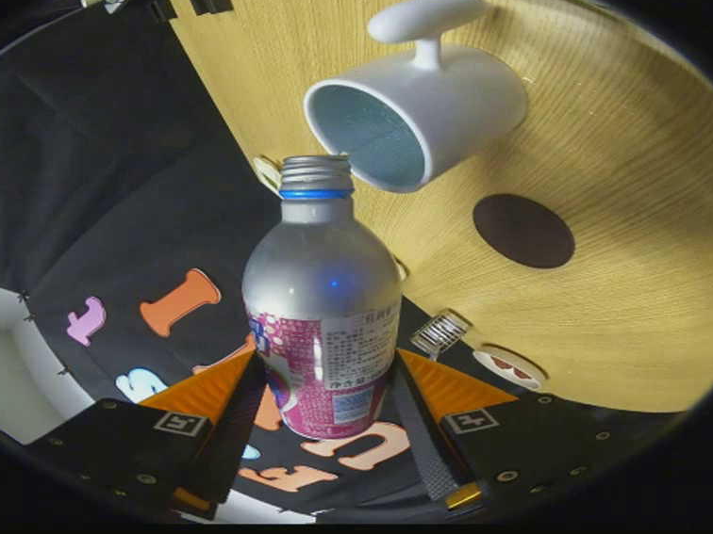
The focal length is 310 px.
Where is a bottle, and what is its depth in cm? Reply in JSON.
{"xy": [320, 277], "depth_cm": 9.7}
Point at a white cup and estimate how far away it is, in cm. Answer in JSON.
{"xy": [407, 112], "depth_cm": 7.6}
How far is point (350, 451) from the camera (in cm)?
59.6
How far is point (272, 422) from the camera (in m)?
0.609
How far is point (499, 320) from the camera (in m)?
0.292
